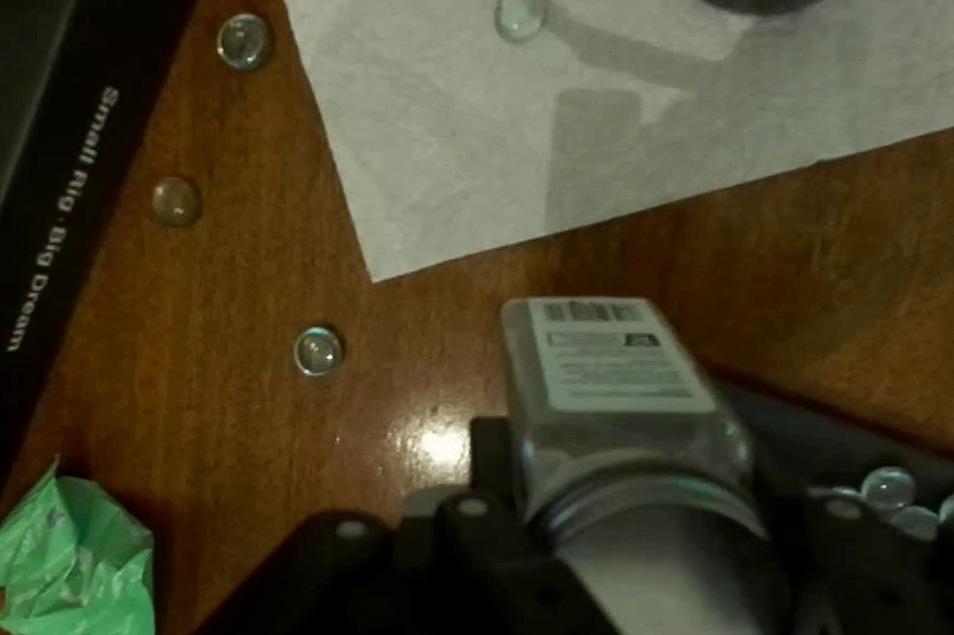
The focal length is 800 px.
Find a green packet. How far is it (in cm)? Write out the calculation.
Location: (56, 583)
Opposite edges: (3, 524), (153, 633)
Size in pixels = √((153 − 3)² + (633 − 524)²) = 185 px
Physical size ≈ 7.4 cm
Distance = focal length × physical size / size in pixels = 800 × 7.4 / 185 = 32.0 cm
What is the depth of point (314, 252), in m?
0.299
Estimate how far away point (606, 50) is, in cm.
27.1
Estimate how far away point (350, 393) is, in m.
0.309
